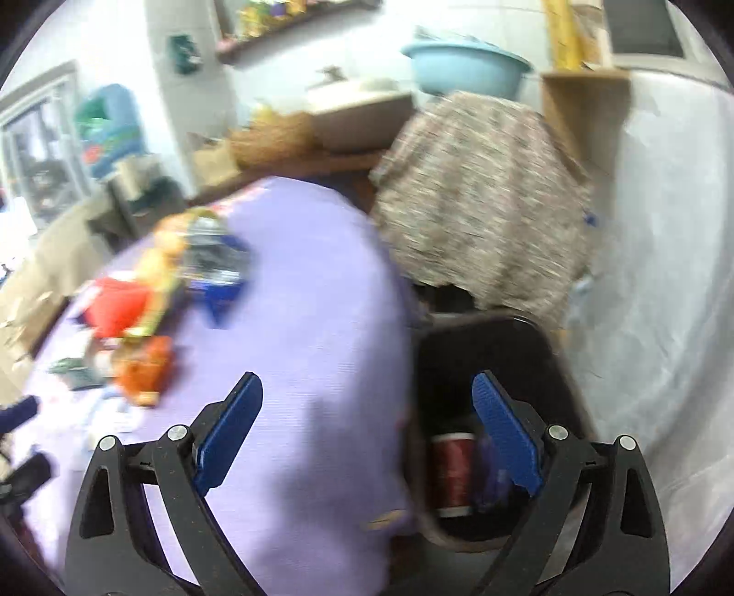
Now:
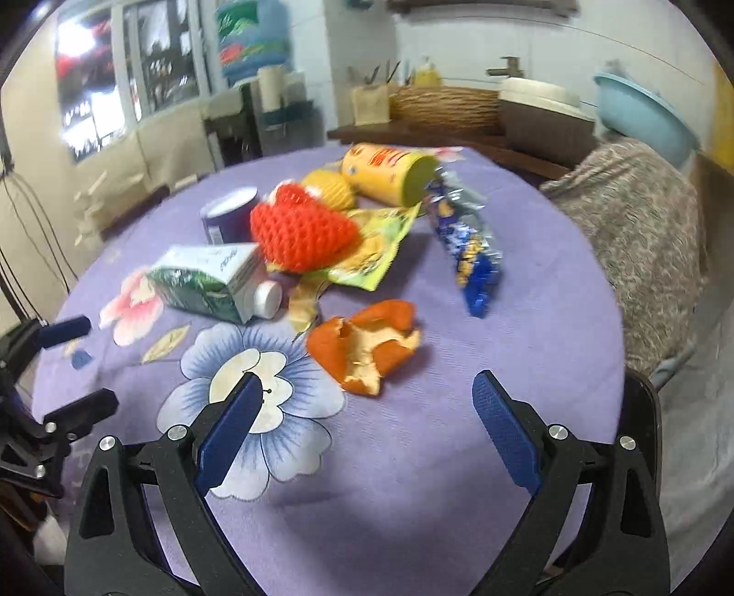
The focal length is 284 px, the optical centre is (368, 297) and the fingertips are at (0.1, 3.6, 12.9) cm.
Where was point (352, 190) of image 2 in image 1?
[167, 260]
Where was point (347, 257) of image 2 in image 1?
[140, 317]
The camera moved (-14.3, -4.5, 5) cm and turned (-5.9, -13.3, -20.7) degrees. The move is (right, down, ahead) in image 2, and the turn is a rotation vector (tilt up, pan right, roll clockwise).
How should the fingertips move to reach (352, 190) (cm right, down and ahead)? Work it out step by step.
Match in image 1: (167, 260)
Lens distortion: too large to triangulate
Depth by eye ≈ 32.6 cm
Right of the camera ≈ -1.9 cm
Down from the camera ≈ -13.0 cm
Offset = (right, down, depth) − fingertips = (-1.9, -13.0, 32.6) − (0.1, 3.6, 12.9) = (-2.0, -16.6, 19.7) cm
If I closed now, would that point be between the fingertips? no
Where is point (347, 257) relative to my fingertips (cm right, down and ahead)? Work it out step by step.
Match in image 1: (140, 317)
Lens distortion: too large to triangulate
Depth by eye ≈ 20.4 cm
Right of the camera = (x − centre x) × depth ÷ focal length = (347 − 368) × 20.4 ÷ 284 = -1.5 cm
Down from the camera = (y − centre y) × depth ÷ focal length = (257 − 297) × 20.4 ÷ 284 = -2.9 cm
Offset = (right, down, depth) − fingertips = (-1.5, -2.9, 20.4) − (0.1, 3.6, 12.9) = (-1.6, -6.5, 7.5) cm
If I closed now, would that point be between the fingertips? no
